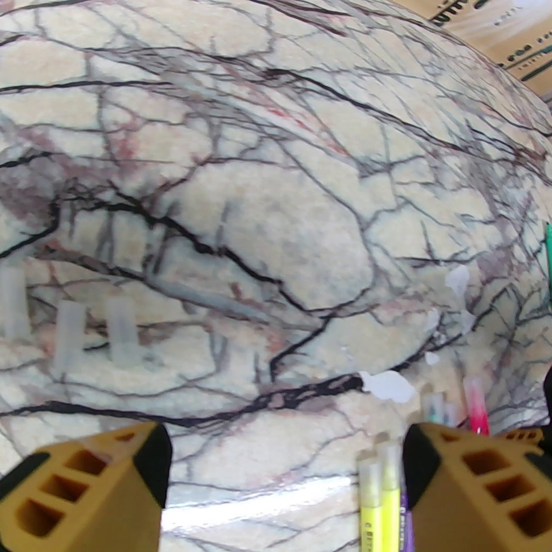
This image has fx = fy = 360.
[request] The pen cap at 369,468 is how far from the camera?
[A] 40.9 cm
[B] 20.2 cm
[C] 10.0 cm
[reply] [B] 20.2 cm
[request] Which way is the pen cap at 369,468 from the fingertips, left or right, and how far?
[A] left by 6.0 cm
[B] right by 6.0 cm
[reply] [B] right by 6.0 cm
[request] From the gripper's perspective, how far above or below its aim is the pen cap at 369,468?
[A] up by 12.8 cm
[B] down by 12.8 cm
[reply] [B] down by 12.8 cm
